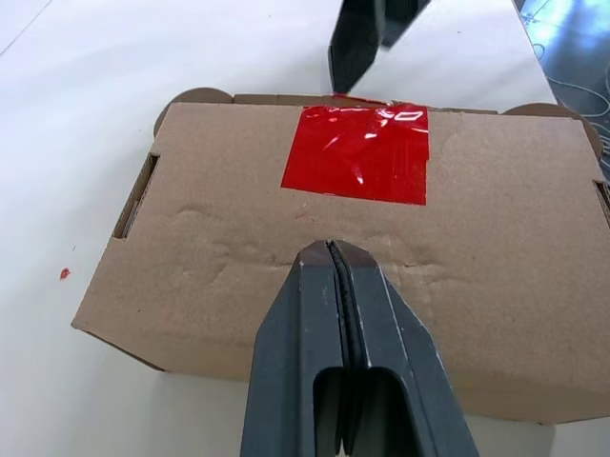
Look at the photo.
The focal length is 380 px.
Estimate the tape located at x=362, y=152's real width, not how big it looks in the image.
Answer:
Approximately 44 mm.
